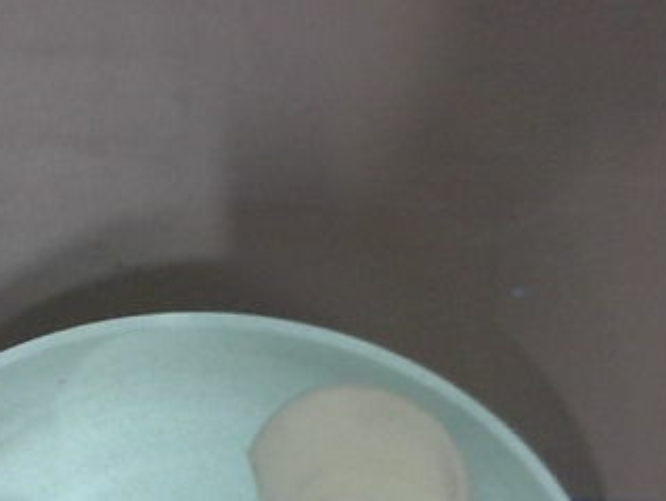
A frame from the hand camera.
> Estimate the true distance between the spot at pixel <354, 34> and the spot at pixel <486, 149>.
About 4.0 cm
> Estimate the true distance between the spot at pixel <656, 112> and the spot at pixel <57, 449>.
About 16.2 cm
> Estimate the true distance between the spot at pixel <627, 334> and the spot at pixel <139, 332>.
About 11.7 cm
> Please tell me the depth of the spot at pixel <354, 34> as seen from the camera.
About 21.5 cm
